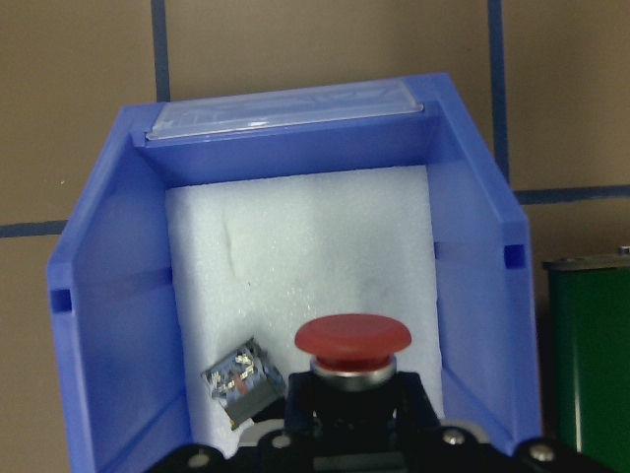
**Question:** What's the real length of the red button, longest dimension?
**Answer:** around 4.0 centimetres

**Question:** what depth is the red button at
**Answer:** around 15.1 centimetres

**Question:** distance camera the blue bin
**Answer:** around 22.4 centimetres

